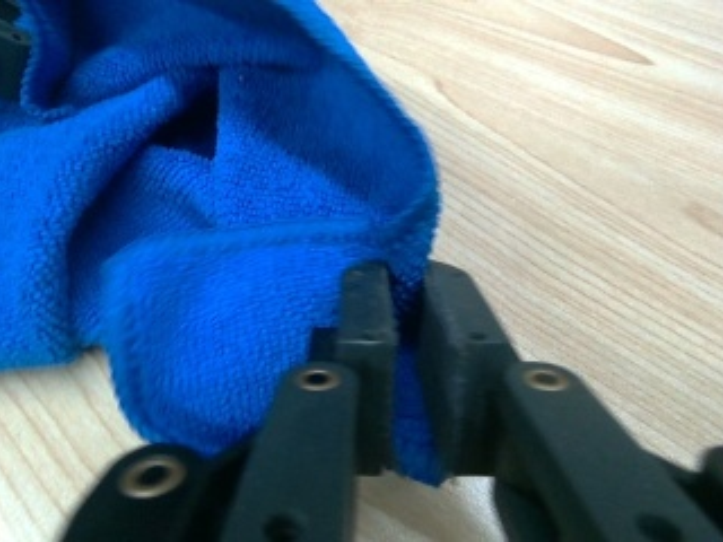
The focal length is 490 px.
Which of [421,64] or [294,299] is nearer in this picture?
[294,299]

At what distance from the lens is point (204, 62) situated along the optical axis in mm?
140

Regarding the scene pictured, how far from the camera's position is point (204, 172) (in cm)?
13.4

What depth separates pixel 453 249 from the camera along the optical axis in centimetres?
14.1

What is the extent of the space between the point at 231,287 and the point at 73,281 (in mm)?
42

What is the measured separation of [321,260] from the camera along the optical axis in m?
0.108

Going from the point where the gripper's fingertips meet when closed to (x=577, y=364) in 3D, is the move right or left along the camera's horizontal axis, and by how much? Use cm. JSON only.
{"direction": "right", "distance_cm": 4.6}

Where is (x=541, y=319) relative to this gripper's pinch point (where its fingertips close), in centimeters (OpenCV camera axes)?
(3.9, 0.6, 1.7)

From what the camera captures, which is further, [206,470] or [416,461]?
[416,461]

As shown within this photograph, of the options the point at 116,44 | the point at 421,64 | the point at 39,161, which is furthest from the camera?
the point at 421,64

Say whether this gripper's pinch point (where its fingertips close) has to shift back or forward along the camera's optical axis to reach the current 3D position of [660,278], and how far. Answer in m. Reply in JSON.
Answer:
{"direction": "forward", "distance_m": 0.019}

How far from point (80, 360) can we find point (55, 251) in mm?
40

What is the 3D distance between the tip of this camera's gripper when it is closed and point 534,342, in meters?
0.041

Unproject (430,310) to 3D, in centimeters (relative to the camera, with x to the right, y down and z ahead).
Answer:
(1.2, 0.7, 8.8)

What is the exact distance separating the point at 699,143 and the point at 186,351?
0.161m

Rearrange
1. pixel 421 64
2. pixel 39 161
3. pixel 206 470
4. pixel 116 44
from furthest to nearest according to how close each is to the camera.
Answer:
pixel 421 64 → pixel 116 44 → pixel 39 161 → pixel 206 470

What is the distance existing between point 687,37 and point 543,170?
86 millimetres

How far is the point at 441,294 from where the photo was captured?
89mm

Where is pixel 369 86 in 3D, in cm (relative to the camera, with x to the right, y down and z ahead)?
(0.2, -4.5, 11.8)

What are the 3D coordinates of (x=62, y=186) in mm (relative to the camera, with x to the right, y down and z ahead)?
(-70, -20, 114)

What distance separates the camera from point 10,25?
0.475ft

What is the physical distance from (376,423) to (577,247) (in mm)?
91

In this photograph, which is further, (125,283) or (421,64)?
(421,64)

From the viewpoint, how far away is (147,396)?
0.092 metres

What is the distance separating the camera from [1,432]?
12.5 cm

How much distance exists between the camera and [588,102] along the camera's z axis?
165 mm

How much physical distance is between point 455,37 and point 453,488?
159 millimetres
